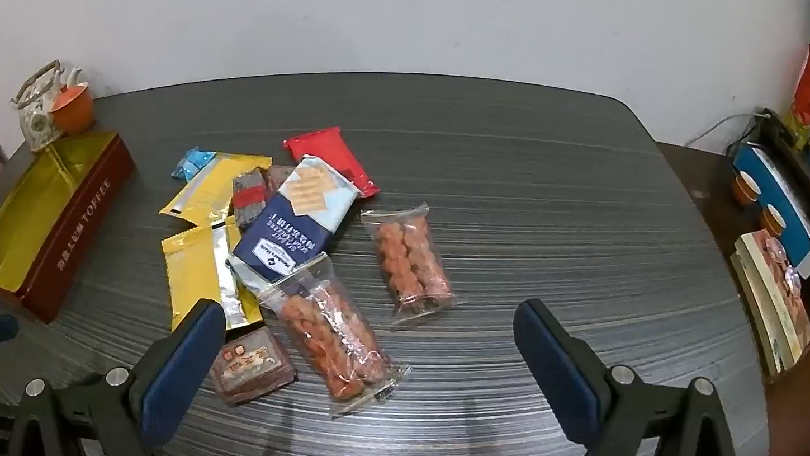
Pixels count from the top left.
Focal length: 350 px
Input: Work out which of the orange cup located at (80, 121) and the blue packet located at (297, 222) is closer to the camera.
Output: the blue packet
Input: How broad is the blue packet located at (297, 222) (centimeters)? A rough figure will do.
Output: 5 centimetres
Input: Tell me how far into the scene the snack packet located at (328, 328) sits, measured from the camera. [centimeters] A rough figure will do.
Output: 20 centimetres
